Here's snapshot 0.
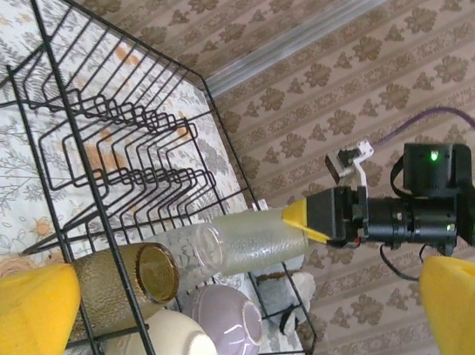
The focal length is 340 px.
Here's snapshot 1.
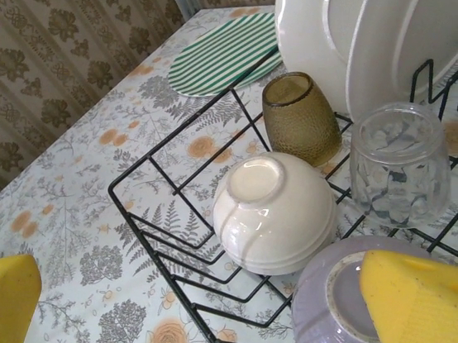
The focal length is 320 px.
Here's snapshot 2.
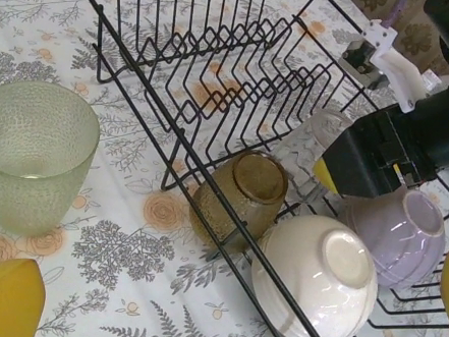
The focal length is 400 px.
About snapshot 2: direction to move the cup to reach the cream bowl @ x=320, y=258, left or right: right
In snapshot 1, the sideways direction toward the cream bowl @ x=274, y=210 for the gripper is right.
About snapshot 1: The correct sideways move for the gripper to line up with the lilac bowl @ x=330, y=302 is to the right.
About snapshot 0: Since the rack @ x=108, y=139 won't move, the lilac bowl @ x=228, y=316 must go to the left in the image to meet it.
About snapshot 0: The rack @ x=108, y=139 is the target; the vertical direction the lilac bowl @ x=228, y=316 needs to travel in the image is up.
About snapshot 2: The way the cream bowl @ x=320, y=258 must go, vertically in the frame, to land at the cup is up.
